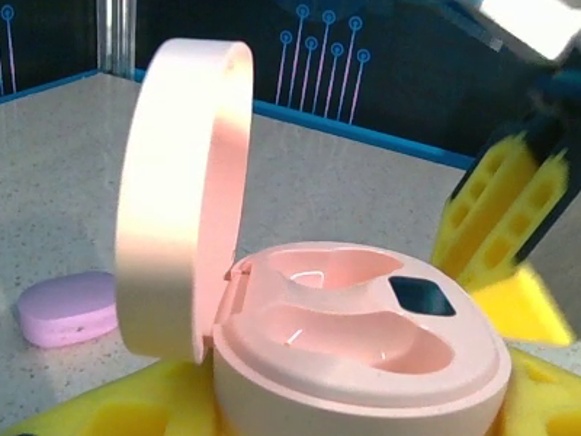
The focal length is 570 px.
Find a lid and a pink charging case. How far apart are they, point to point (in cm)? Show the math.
Lid: at (182, 189), depth ~ 6.0 cm
Pink charging case: at (362, 371), depth ~ 6.1 cm
Offset in the image plane ~ 2.8 cm
Depth offset = 6.1 - 6.0 = 0.1 cm
Distance = sqrt(offset in the image plane**2 + depth offset**2) = sqrt(2.8**2 + 0.1**2) = 2.8 cm
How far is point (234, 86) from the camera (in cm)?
8.9
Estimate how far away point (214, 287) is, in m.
0.08
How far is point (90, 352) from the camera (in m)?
0.33
